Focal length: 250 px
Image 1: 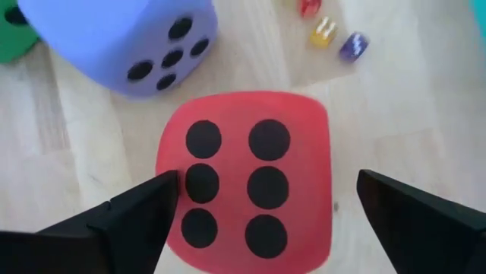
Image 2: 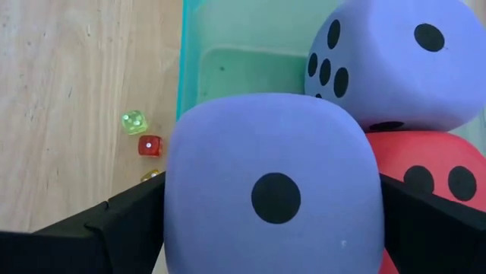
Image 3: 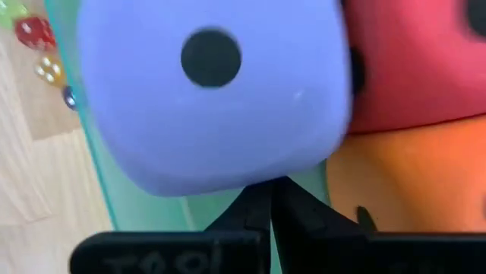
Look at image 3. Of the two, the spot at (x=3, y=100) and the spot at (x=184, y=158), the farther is the spot at (x=3, y=100).
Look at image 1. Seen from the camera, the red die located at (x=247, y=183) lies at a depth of 4.1 inches.
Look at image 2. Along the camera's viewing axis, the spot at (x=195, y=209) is 3.0 inches out.
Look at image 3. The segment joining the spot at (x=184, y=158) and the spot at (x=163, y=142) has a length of 0.3 inches.
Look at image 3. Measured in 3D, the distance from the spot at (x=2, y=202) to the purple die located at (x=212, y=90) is 6.5 inches.
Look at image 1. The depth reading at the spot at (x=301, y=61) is 7.3 inches.
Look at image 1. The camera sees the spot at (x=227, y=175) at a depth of 4.1 inches.
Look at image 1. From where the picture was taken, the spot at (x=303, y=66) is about 7.3 inches away.
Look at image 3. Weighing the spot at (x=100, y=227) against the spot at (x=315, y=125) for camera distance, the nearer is the spot at (x=315, y=125).
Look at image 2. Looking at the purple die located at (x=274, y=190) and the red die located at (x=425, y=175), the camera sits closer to the purple die.
